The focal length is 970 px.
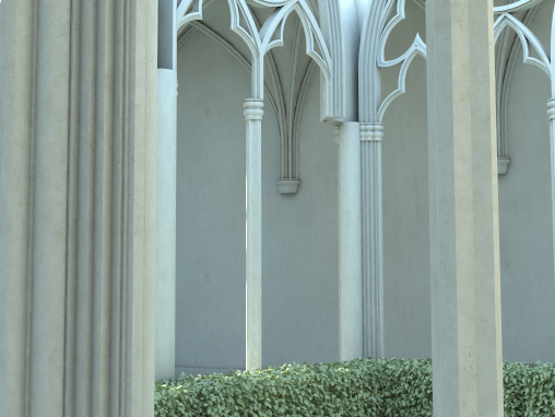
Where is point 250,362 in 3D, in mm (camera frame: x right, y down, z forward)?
(-302, 1780, 11310)

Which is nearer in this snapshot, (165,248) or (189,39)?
(165,248)

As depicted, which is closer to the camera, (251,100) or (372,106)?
(251,100)

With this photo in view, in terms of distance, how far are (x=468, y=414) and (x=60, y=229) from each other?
1.65m

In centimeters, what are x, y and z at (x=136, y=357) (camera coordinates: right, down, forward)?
(-49, 52, 347)

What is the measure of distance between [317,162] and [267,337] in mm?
3651

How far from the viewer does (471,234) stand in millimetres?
2596

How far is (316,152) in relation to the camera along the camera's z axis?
1906 cm

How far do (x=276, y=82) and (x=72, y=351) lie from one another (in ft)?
52.8

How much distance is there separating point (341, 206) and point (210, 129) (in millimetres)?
8405

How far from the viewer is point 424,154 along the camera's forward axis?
17.5m

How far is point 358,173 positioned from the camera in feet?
42.7

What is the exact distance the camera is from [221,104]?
20.8 m

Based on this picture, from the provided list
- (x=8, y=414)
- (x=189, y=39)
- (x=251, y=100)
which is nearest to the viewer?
(x=8, y=414)

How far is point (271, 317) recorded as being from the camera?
19.5 meters

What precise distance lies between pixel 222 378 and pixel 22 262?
6.55m

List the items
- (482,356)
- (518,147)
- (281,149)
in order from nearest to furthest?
1. (482,356)
2. (518,147)
3. (281,149)

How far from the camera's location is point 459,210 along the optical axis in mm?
2593

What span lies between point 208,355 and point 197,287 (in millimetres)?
1453

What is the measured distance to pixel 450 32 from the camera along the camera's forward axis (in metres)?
2.64

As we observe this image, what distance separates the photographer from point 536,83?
16.1 meters

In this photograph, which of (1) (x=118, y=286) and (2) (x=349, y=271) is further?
(2) (x=349, y=271)

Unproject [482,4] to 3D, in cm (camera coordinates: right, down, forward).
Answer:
(57, -57, 265)
